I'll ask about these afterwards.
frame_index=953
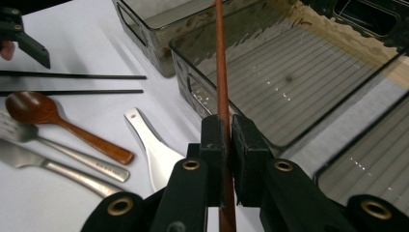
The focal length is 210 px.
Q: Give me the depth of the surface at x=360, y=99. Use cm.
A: 25.6 cm
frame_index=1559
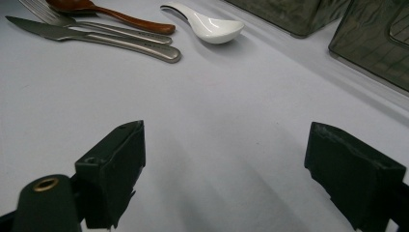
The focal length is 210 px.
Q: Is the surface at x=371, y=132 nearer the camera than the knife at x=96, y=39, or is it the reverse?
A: The surface at x=371, y=132
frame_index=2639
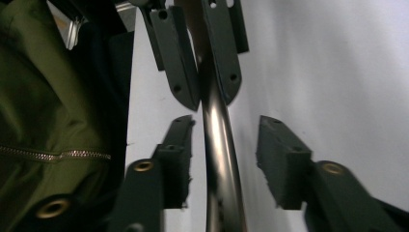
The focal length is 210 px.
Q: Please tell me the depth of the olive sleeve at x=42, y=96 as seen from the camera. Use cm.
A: 22.4 cm
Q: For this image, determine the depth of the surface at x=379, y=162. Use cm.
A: 12.0 cm
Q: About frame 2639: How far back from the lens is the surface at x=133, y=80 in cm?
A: 18.3 cm
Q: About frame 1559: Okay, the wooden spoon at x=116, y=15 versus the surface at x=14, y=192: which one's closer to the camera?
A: The surface at x=14, y=192
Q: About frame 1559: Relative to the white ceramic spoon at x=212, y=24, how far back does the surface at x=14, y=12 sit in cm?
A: 5.5 cm
